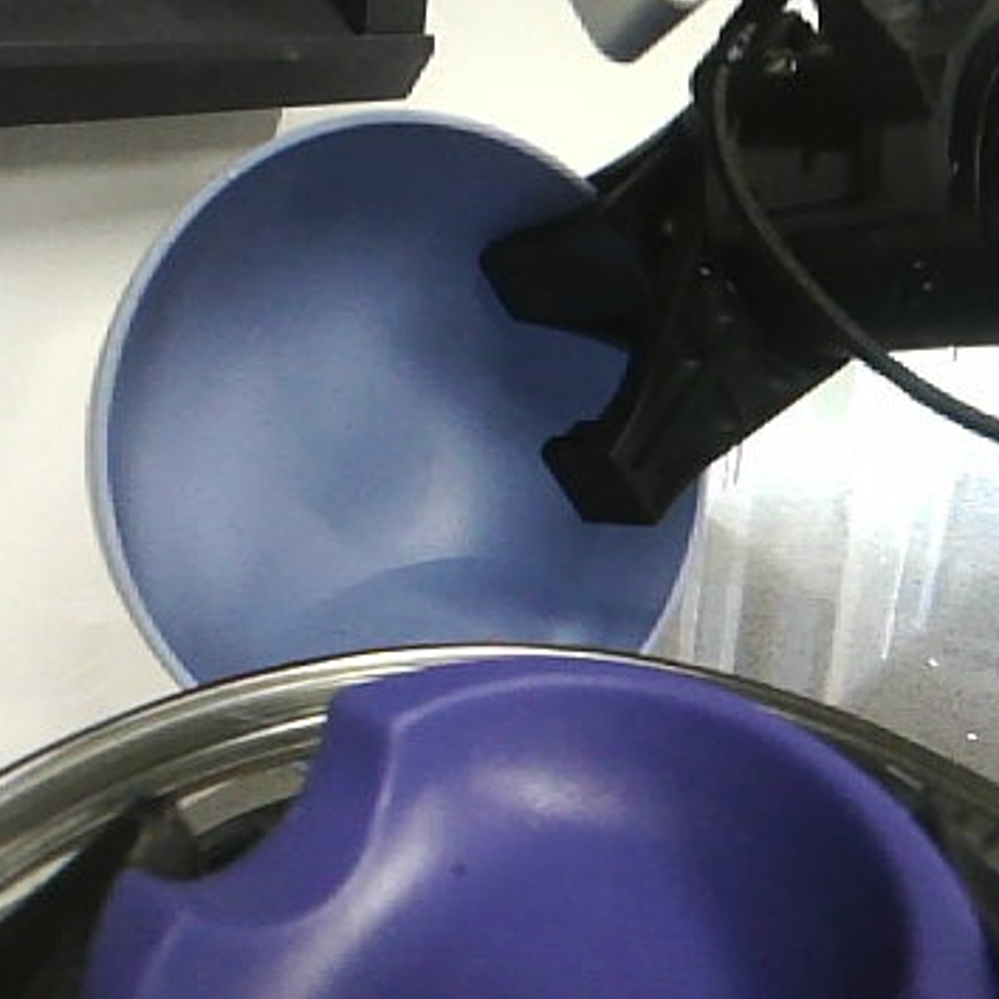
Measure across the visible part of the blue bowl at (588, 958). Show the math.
Actual size ≈ 5.5 cm
Edge pixels: (94, 949), (986, 949)
Size in pixels = 986 - 94 = 892 px
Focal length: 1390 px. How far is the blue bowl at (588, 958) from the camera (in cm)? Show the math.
Distance = focal length × actual size / size in pixels = 1390 × 5.5 / 892 = 8.6 cm
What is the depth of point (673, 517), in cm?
33.2
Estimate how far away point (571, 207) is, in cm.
32.6
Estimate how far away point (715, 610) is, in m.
0.807
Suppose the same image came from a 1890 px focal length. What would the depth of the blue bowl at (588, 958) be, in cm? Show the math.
Distance = focal length × actual size / size in pixels = 1890 × 5.5 / 892 = 11.7 cm
